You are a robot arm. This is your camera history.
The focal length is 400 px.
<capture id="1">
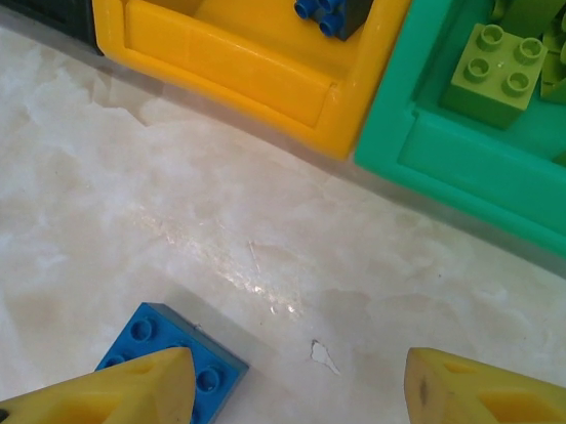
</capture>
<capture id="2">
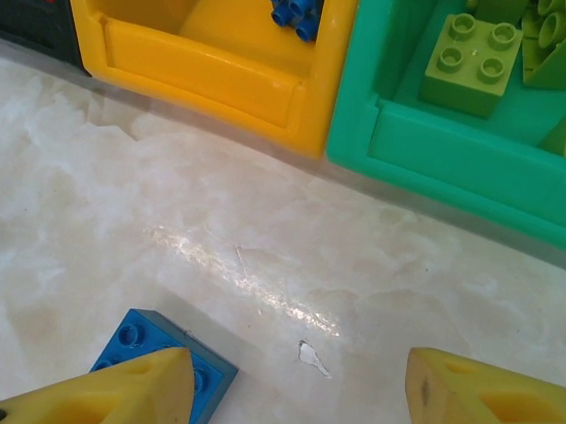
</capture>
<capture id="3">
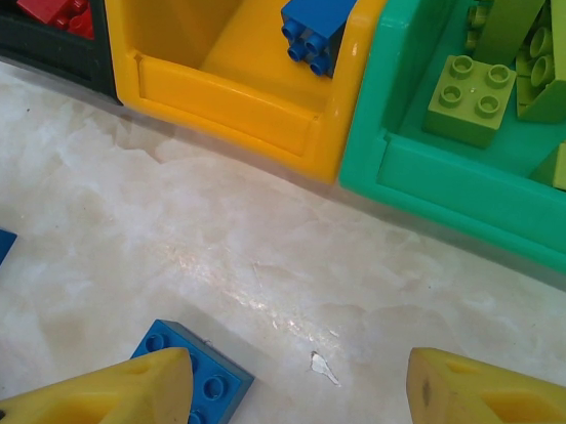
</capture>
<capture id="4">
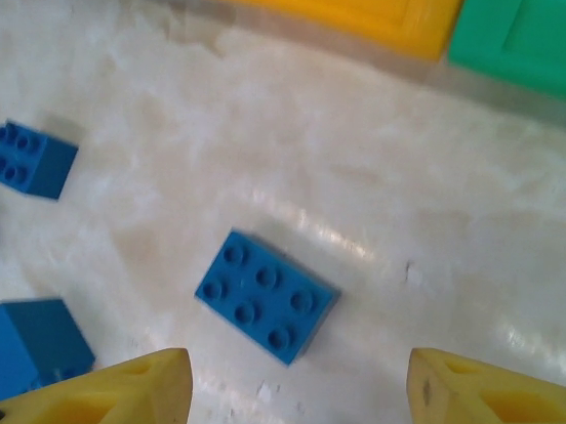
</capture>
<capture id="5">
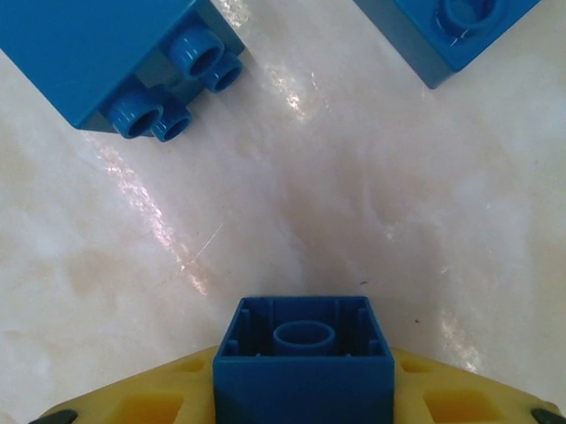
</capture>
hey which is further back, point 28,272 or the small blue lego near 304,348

point 28,272

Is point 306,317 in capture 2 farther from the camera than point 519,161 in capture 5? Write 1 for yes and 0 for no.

1

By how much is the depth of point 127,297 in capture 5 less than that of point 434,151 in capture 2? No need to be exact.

1 inch

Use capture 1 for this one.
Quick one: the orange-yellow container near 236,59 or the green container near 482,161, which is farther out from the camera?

the orange-yellow container

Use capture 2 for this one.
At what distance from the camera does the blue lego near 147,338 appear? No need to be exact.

6 inches

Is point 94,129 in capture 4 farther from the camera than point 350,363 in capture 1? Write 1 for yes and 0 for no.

1

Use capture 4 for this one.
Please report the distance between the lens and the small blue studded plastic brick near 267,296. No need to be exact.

6 inches

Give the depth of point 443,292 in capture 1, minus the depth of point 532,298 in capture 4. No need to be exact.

1 inch

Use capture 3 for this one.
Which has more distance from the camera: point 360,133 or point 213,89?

point 213,89

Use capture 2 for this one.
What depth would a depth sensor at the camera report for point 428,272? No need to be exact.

6 inches

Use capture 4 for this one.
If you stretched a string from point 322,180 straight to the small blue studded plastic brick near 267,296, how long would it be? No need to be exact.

2 inches

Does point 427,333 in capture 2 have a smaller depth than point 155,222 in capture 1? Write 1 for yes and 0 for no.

1

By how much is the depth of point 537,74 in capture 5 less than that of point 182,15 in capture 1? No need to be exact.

3 inches

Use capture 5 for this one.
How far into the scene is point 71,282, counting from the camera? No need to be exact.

4 inches

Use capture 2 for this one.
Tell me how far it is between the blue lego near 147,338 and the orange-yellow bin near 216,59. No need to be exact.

4 inches

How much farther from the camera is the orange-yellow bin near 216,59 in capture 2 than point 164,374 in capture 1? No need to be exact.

3 inches

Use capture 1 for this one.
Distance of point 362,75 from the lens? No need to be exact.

5 inches

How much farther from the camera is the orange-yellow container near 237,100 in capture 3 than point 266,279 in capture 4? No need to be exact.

1 inch

